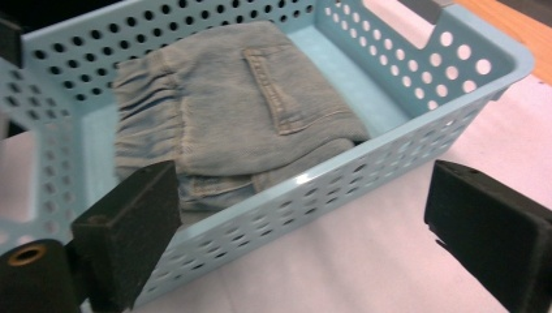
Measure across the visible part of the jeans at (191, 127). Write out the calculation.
Physical size: about 14.7 cm
Endpoints: (116, 157), (321, 76)
Size in the image = sqrt((321 - 116)^2 + (157 - 76)^2) = 220 px
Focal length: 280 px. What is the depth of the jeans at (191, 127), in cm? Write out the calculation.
Depth = focal length * physical size / size in the image = 280 * 14.7 / 220 = 18.7 cm
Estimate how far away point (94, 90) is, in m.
0.27
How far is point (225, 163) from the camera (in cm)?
16.0
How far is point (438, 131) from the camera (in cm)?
16.1
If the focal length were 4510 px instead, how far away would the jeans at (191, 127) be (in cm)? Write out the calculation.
Depth = focal length * physical size / size in the image = 4510 * 14.7 / 220 = 301.4 cm
